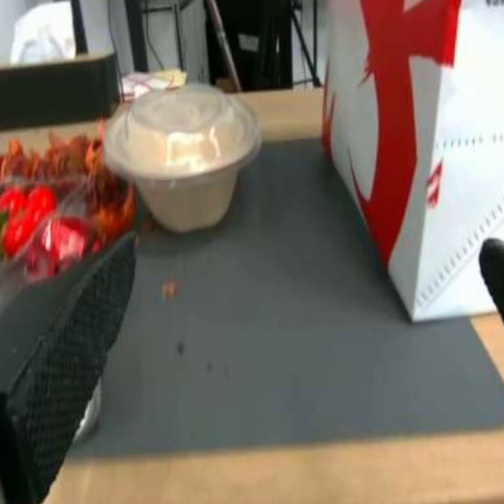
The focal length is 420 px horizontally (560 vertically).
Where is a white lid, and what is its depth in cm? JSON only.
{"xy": [189, 132], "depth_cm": 36.4}
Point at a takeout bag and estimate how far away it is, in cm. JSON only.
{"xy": [502, 98], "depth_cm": 23.6}
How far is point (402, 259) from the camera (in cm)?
28.6
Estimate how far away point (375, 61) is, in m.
0.300
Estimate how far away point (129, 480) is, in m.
0.213
